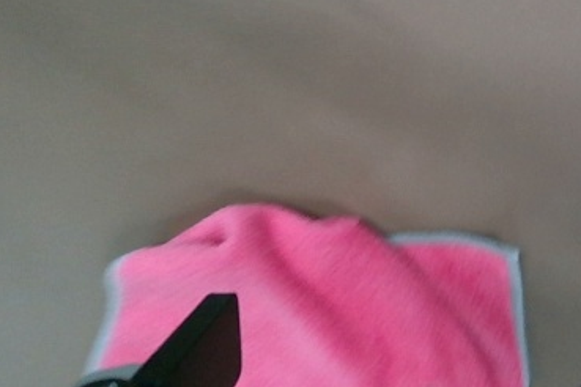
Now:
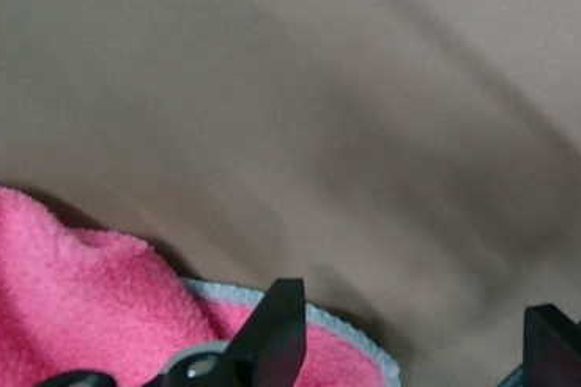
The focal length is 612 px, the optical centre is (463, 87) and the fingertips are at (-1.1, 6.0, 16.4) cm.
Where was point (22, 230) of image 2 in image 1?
[288, 225]
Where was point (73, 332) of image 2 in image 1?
[331, 274]
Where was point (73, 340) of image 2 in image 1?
[332, 278]
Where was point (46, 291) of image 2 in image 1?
[312, 255]
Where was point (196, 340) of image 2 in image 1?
[395, 265]
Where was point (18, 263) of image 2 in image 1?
[292, 243]
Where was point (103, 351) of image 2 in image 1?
[349, 282]
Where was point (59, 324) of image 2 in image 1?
[323, 271]
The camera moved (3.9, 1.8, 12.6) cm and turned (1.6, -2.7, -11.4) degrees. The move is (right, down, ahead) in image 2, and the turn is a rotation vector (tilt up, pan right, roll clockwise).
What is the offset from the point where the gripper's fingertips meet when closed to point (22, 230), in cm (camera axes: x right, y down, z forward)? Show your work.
Same point in image 1: (288, 225)
Lens distortion: small
With the camera's turn undone = (288, 225) rotated by (-1.6, 2.7, 11.4) degrees = (293, 207)
Parallax in x = 293 - 22 = 271 px
Pixels from centre = 293 - 463 = -170 px
Depth = (focal length * move right - pixels from centre * move ahead) / parallax = (612 * 3.9 - (-170) * 12.6) / 271 = (2386.8 - (-2142)) / 271 = 4528.8 / 271 = 16.7 cm
Right of the camera ≈ -12.2 cm
Down from the camera ≈ 4.0 cm
Offset = (right, down, depth) - fingertips = (-12.2, 4.0, 16.7) - (-1.1, 6.0, 16.4) = (-11.1, -2.0, 0.3) cm
Between the fingers? no
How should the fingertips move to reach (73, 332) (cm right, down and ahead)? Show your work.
Same point in image 1: (331, 274)
Lens distortion: small
With the camera's turn undone = (331, 274) rotated by (-1.6, 2.7, 11.4) degrees = (324, 264)
Parallax in x = 324 - 73 = 251 px
Pixels from centre = 324 - 463 = -139 px
Depth = (focal length * move right - pixels from centre * move ahead) / parallax = (612 * 3.9 - (-139) * 12.6) / 251 = (2386.8 - (-1751.4)) / 251 = 4138.2 / 251 = 16.5 cm
Right of the camera ≈ -10.7 cm
Down from the camera ≈ 6.7 cm
Offset = (right, down, depth) - fingertips = (-10.7, 6.7, 16.5) - (-1.1, 6.0, 16.4) = (-9.6, 0.7, 0.1) cm
Between the fingers? no
